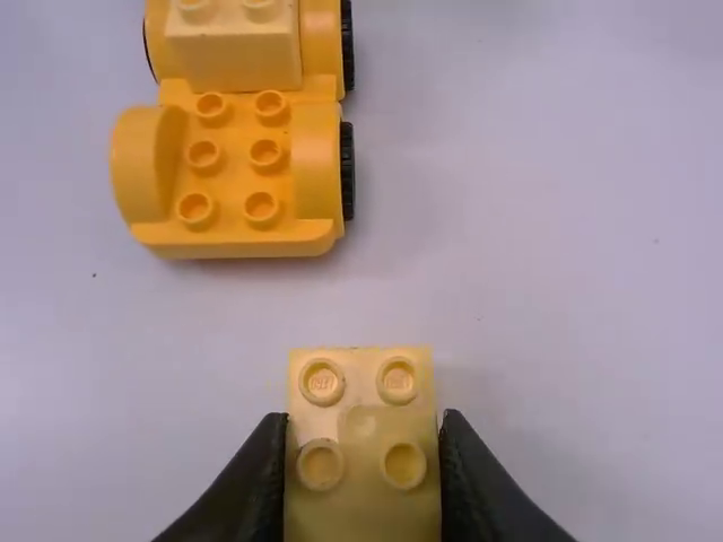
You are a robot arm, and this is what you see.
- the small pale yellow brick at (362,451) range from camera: 8.8 cm
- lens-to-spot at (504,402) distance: 11.2 cm
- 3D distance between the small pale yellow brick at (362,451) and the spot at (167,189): 7.7 cm
